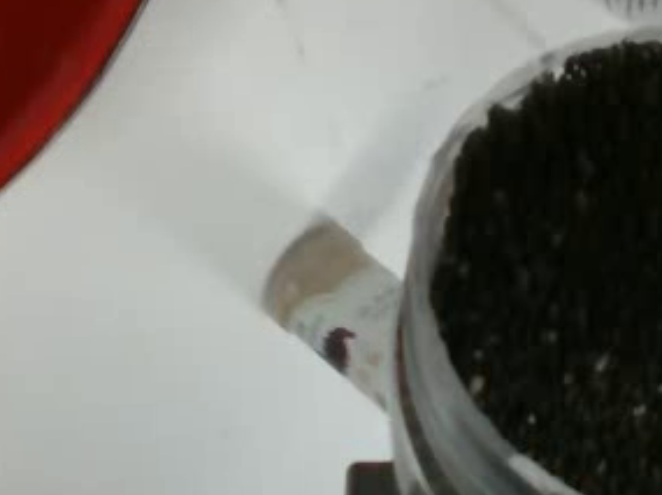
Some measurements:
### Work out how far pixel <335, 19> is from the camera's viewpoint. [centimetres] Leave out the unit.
40.1

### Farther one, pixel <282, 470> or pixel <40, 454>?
pixel <282, 470>

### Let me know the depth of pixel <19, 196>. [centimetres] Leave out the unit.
35.2

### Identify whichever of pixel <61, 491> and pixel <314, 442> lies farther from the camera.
pixel <314, 442>

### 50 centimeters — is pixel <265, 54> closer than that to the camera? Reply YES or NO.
YES.

